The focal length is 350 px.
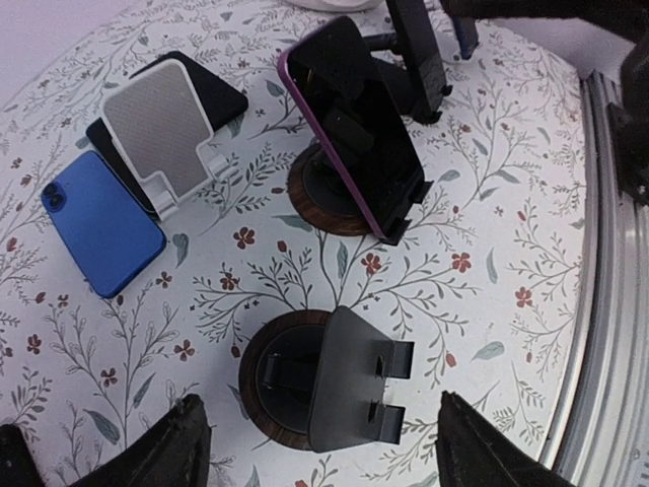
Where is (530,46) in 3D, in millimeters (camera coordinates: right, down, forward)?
(348, -321, 443)

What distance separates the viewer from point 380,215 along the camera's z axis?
232 mm

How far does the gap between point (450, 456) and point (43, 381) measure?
10.85 inches

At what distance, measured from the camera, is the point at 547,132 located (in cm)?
34.1

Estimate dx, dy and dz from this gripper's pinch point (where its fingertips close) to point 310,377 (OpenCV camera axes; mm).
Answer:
(-6, 26, 89)

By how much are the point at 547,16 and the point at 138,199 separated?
0.986ft

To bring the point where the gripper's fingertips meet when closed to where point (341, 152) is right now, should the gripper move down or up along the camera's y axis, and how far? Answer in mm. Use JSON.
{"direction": "up", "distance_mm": 102}

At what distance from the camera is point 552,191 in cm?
30.0

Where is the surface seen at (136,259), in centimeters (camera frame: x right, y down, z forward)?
(-13.8, 1.5, 23.3)

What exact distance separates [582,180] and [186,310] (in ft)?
1.370

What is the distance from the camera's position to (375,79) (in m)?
0.208

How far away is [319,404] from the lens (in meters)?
0.129

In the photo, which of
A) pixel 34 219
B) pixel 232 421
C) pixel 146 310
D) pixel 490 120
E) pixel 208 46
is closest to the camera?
pixel 232 421

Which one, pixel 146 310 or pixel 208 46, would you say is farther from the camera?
pixel 208 46

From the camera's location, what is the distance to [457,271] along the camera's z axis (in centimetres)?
25.4

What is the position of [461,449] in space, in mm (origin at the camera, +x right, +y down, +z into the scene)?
(36, 54, 72)

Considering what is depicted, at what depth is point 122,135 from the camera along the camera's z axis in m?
0.194

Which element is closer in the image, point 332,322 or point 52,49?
point 332,322

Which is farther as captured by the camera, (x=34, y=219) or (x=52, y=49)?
(x=52, y=49)

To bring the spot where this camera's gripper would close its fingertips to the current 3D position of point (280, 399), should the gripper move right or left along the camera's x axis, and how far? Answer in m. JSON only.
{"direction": "left", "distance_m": 0.026}

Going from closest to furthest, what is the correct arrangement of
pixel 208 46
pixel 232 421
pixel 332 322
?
pixel 332 322 → pixel 232 421 → pixel 208 46

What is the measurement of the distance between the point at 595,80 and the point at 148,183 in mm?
690

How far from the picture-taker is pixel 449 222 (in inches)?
10.74

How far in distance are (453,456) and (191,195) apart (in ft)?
0.768

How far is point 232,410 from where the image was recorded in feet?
0.655

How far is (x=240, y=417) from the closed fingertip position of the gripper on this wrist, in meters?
0.132

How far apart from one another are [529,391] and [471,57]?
1.327 ft
